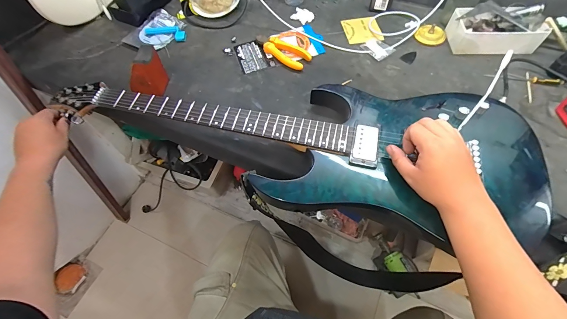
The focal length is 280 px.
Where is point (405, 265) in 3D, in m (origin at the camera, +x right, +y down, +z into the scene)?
(0.430, 0.375, 0.996)

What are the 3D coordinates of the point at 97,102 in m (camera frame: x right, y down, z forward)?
(-0.377, -0.115, 0.558)

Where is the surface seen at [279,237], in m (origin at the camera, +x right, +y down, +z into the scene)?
(-0.017, 0.329, 1.178)

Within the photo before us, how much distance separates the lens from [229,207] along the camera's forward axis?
128.5 cm

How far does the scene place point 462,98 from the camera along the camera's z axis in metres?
0.527

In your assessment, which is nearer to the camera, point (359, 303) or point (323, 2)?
point (323, 2)

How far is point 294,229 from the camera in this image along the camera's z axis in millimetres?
732

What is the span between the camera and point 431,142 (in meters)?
0.398

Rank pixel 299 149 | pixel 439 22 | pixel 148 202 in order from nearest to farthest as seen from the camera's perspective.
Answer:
pixel 299 149 → pixel 439 22 → pixel 148 202

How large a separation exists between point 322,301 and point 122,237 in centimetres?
92.0

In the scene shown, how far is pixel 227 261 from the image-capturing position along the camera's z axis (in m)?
0.625

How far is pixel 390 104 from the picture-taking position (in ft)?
1.723

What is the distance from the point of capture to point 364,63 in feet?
2.156

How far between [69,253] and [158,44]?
95.9cm

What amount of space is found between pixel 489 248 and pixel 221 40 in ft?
2.271

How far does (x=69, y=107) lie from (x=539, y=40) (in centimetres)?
104.0

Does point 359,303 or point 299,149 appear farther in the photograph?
point 359,303

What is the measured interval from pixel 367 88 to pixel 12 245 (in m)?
0.687

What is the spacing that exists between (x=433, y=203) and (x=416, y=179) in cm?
4.0

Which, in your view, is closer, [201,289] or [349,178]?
[349,178]

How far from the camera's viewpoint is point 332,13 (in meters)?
0.768

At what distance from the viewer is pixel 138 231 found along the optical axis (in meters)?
1.283

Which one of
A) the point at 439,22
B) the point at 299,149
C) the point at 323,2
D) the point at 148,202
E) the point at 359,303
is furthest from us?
the point at 148,202
